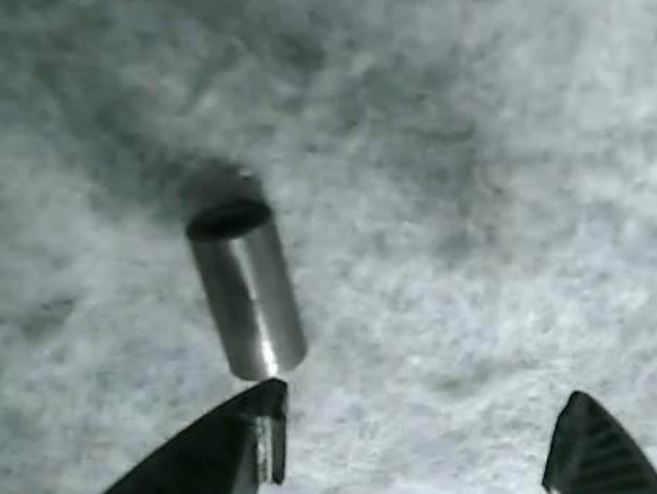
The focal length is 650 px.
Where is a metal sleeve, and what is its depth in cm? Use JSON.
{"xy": [246, 285], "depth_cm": 13.0}
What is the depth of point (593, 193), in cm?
12.7
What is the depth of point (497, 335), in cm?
14.5
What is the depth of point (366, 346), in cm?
14.8
